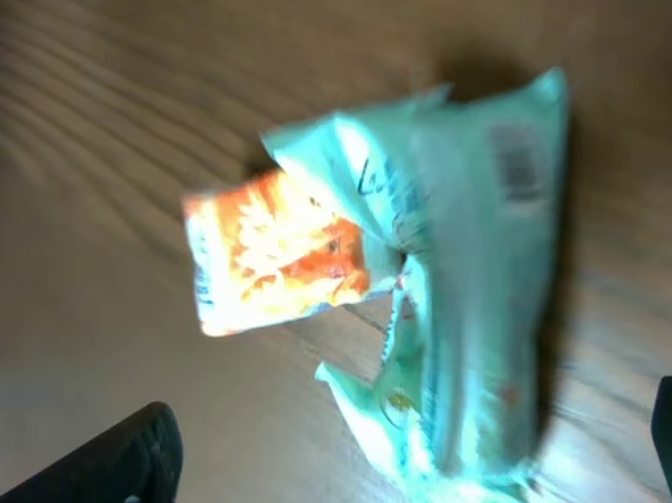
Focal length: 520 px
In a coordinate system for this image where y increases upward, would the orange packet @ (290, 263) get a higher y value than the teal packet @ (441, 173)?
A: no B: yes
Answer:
A: no
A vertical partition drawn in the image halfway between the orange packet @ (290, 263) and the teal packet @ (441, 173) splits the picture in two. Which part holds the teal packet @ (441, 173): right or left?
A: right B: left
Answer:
A: right
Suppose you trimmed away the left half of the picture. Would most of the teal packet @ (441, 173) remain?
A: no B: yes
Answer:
B: yes
